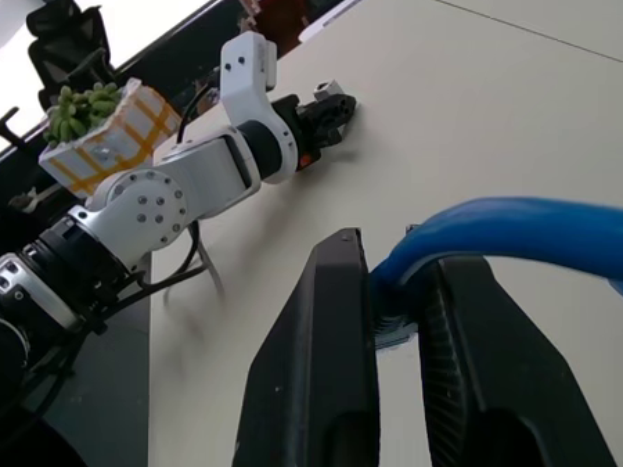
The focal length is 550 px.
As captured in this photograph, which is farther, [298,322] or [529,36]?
[529,36]

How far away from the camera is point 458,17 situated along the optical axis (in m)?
0.555

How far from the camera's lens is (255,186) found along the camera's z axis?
0.431m

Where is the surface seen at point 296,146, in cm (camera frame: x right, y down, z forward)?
(-1.2, -7.5, 46.7)

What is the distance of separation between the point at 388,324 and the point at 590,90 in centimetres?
34.8

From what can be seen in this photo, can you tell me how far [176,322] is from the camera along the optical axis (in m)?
0.475

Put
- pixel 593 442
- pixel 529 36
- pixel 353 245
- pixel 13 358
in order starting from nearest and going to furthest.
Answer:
pixel 593 442, pixel 353 245, pixel 13 358, pixel 529 36

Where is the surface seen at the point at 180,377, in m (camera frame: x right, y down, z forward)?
(-0.099, 0.109, 0.426)

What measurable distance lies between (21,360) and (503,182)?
12.60 inches

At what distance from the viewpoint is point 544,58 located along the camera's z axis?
420 millimetres

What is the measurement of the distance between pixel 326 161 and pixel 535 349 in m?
0.455

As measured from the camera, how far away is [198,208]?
0.407 m

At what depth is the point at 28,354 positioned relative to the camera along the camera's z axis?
347mm

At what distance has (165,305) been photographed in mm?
496

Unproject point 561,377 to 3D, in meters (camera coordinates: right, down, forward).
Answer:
(0.029, 0.017, 0.063)

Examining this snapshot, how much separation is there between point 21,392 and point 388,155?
0.319 m

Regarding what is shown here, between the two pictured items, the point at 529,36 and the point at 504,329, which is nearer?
the point at 504,329

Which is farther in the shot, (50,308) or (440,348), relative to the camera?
(50,308)

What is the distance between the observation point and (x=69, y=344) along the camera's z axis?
376 mm

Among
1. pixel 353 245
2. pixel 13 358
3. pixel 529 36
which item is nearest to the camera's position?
pixel 353 245

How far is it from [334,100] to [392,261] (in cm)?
43.0

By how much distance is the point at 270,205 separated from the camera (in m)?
0.515

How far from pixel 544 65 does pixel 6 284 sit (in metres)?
0.412
